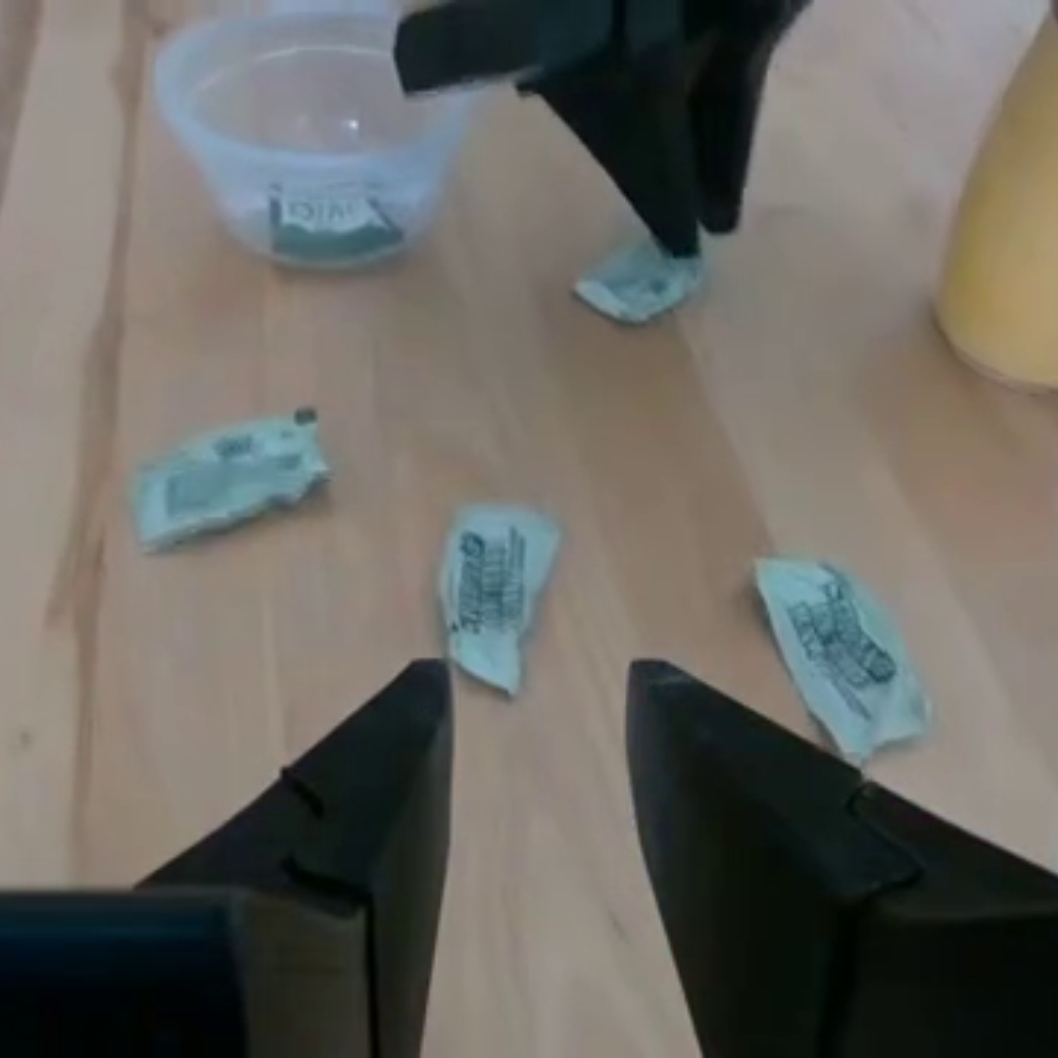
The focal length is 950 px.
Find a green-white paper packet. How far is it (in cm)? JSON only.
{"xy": [506, 539], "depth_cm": 26.6}
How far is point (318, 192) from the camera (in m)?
0.310
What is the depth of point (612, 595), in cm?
25.9
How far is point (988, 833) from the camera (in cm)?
22.4
